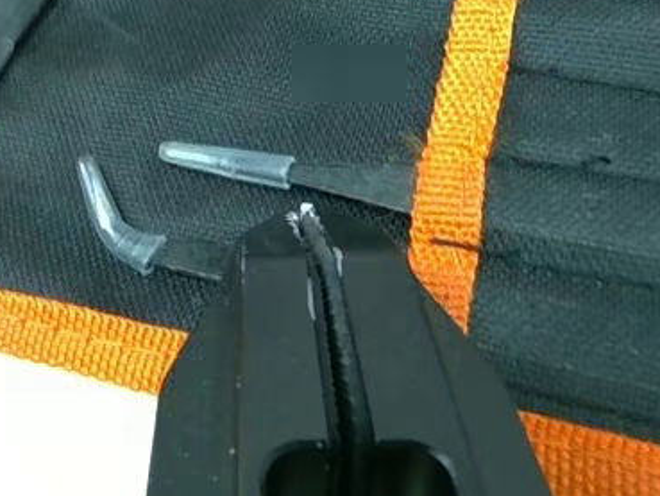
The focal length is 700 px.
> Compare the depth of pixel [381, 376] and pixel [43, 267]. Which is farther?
Pixel [43, 267].
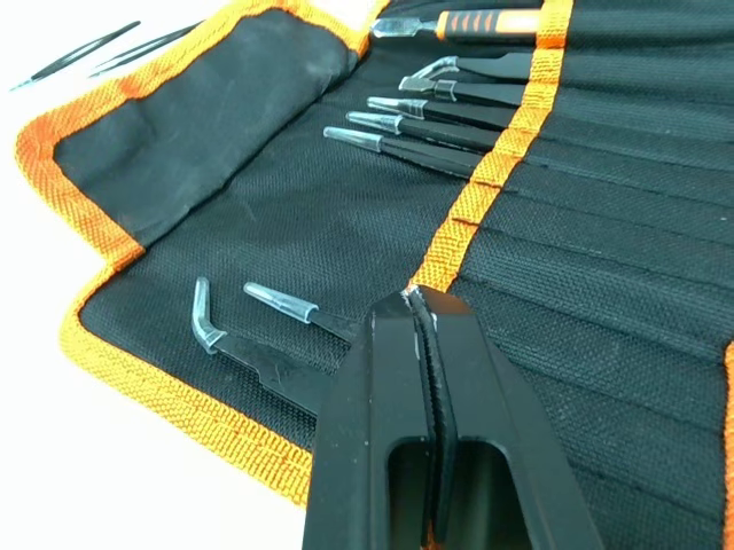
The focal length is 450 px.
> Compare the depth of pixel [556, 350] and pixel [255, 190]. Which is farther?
Pixel [255, 190].
